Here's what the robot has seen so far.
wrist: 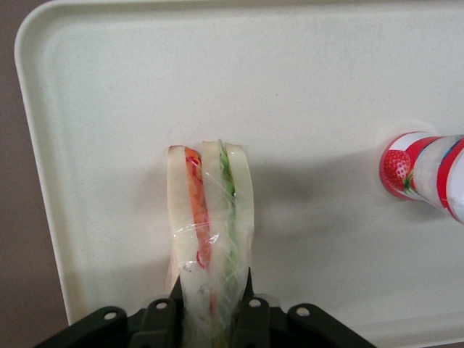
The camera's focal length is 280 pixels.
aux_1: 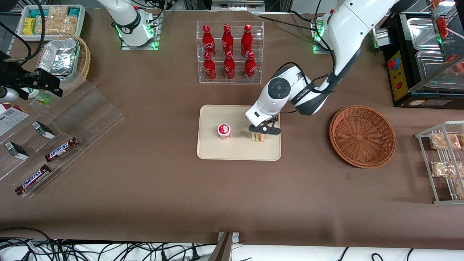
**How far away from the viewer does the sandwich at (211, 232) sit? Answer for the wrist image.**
The distance from the camera to the sandwich at (211, 232) is 13.0 cm.

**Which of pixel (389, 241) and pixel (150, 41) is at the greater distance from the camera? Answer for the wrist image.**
Of pixel (389, 241) and pixel (150, 41), the camera is farther from pixel (389, 241).

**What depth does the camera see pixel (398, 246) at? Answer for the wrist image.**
From where the picture was taken, pixel (398, 246) is about 21.9 cm away.

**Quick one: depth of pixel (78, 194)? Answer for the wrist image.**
In camera coordinates, pixel (78, 194) has a depth of 18.7 cm.

